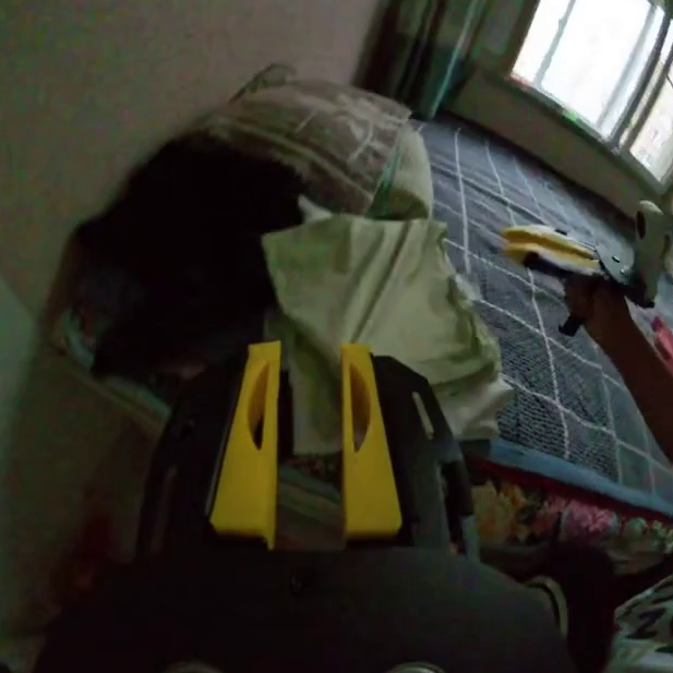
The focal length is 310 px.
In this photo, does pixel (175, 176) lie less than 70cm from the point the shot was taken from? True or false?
True
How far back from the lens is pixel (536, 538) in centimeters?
36.6cm
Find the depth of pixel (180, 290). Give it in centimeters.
35.1cm
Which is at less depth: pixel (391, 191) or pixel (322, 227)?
Pixel (322, 227)
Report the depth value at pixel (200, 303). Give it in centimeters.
35.0cm
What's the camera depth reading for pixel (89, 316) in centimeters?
35.7cm
